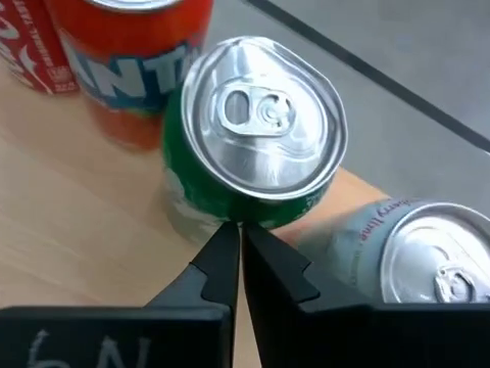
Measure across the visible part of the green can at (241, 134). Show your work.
Real span ≈ 6.4 cm
Edges: (163, 148), (345, 117)
Span in the image = √((345 - 163)² + (148 - 117)²) = 185 px
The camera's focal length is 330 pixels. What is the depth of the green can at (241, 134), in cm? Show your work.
Distance from the camera = focal length · real span / span in the image = 330 · 6.4 / 185 = 11.4 cm
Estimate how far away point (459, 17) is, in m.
1.734
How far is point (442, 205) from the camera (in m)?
0.107
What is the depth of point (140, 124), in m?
0.177
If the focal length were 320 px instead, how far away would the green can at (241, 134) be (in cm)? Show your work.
Distance from the camera = focal length · real span / span in the image = 320 · 6.4 / 185 = 11.1 cm
